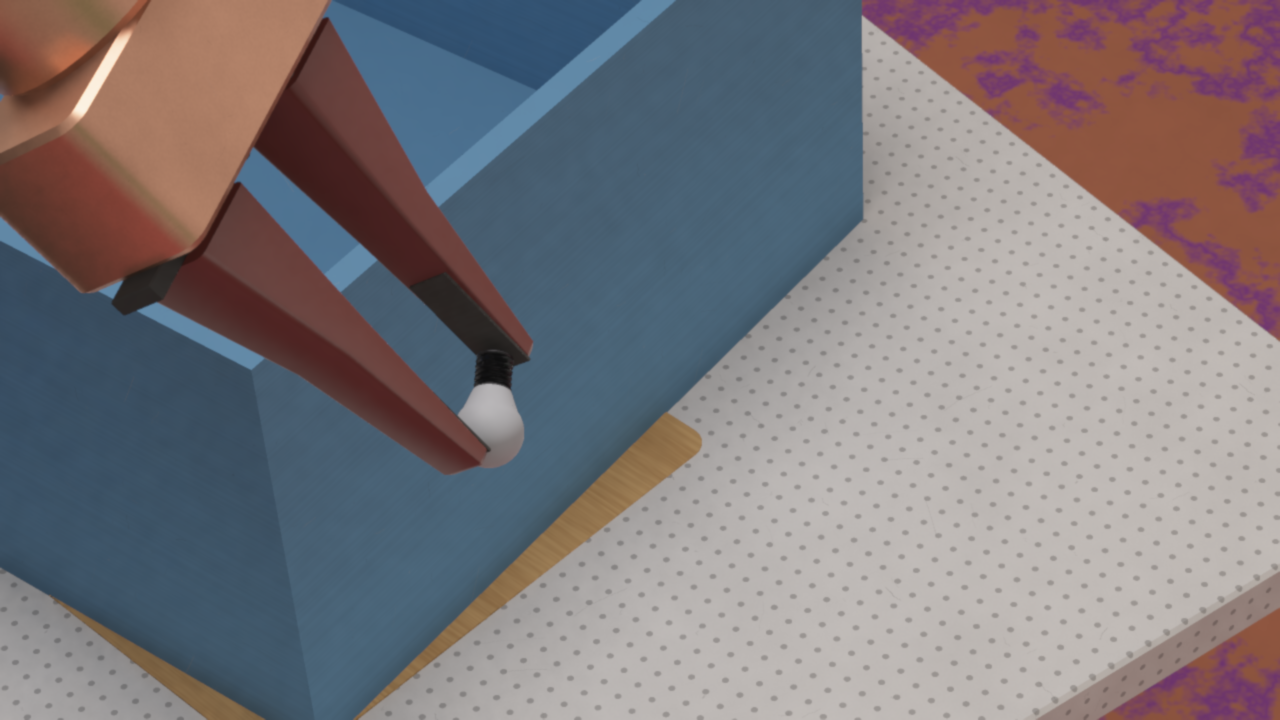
> What is the depth value of the bulb at (494,408)? Report lengths in metres.
1.02
> Could you estimate how far point (730,272) is from the camera? Report lengths in metres.
1.52
> From the camera, how far is point (869,8)? Report lengths in metres.
3.12
> Which is at less depth: point (523,51) or point (445,319)?
point (445,319)
> From the camera, how far is point (398,499)? Report lengths in metres.
1.36
> camera to point (781,108) distance pls
Report lengths in metres.
1.50
